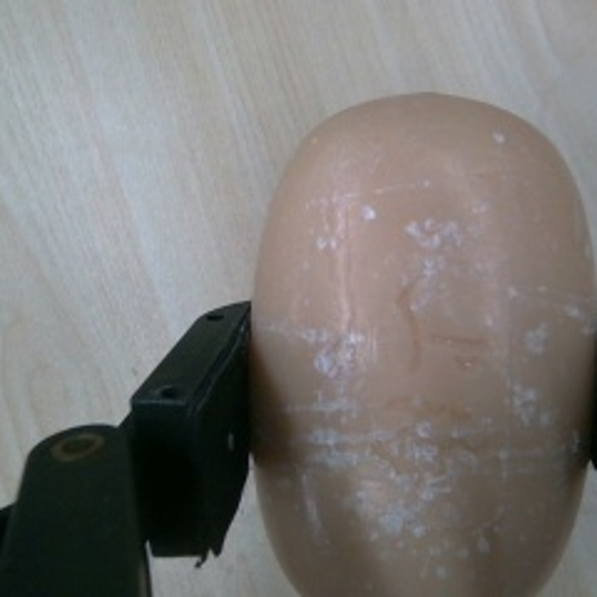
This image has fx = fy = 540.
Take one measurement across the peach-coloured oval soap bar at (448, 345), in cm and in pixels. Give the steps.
Real size ≈ 5.2 cm
Endpoints: (252, 345), (595, 345)
Size in the image = 595 − 252 = 343 px
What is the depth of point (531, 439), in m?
0.074
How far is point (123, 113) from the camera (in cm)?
14.4
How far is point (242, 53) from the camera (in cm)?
14.6
